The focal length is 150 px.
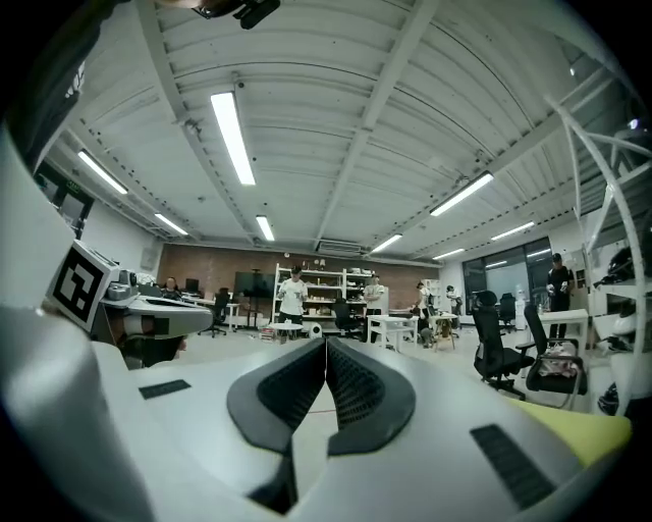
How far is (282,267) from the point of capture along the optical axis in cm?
444.5

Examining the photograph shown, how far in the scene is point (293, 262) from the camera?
456.5 cm

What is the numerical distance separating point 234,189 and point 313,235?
234.6cm

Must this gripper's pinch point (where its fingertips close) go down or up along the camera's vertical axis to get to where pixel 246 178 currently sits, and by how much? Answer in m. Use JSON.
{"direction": "up", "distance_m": 1.073}

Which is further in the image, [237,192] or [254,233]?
[254,233]

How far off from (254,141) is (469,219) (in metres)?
4.549

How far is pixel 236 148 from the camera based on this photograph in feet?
3.902

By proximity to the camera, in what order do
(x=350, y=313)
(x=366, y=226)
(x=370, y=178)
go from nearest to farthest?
1. (x=370, y=178)
2. (x=366, y=226)
3. (x=350, y=313)

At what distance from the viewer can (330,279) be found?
183.58 inches

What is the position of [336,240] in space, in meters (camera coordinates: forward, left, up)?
(4.568, -0.272, 0.669)

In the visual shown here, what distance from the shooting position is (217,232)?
397.2 centimetres

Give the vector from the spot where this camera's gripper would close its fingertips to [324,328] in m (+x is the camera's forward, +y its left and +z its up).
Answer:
(4.034, 0.082, -1.819)

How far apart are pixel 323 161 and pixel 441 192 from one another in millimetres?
2098

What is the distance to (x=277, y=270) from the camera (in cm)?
415.7

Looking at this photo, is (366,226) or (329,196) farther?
(366,226)

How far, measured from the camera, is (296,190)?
2.492 m

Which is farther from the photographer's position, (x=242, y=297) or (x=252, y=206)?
(x=242, y=297)

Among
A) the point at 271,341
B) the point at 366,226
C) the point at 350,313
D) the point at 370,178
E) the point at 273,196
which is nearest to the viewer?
the point at 370,178

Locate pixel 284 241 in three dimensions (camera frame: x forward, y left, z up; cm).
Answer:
(453.4, 129.7, 64.4)

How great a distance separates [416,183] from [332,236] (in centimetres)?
261.4

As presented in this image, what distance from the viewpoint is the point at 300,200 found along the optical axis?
9.093 feet

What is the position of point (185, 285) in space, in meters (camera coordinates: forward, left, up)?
(3.603, 4.221, -0.702)

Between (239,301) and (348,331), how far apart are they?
310.8cm

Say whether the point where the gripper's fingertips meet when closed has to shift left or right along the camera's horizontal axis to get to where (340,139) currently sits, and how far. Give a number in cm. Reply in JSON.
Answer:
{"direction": "right", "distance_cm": 16.4}

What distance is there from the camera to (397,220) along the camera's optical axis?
10.921ft

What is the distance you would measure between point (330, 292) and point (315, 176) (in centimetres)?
323.5

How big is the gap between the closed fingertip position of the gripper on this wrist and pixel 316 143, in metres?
2.142
